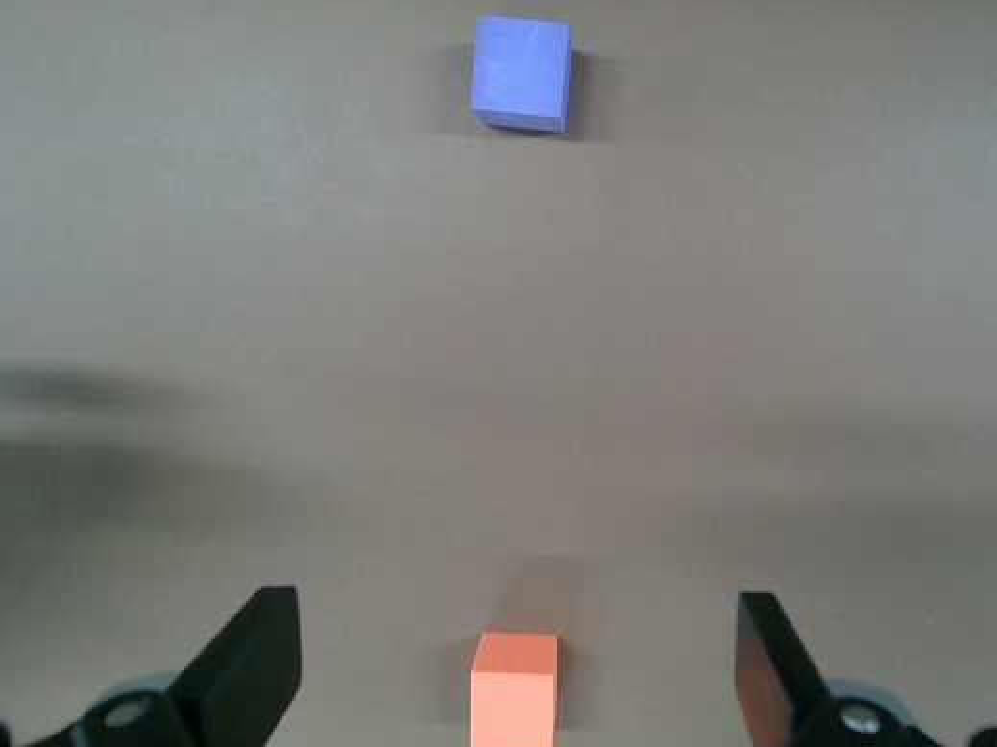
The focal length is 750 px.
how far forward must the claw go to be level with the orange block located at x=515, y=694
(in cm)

34.5

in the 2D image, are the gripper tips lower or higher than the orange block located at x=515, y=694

higher

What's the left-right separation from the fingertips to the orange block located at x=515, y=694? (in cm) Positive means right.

-2.8

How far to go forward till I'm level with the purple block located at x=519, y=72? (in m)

0.344

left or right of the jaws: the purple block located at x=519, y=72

left

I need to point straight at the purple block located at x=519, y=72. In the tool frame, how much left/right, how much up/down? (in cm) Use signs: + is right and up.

(-2.1, 19.3)

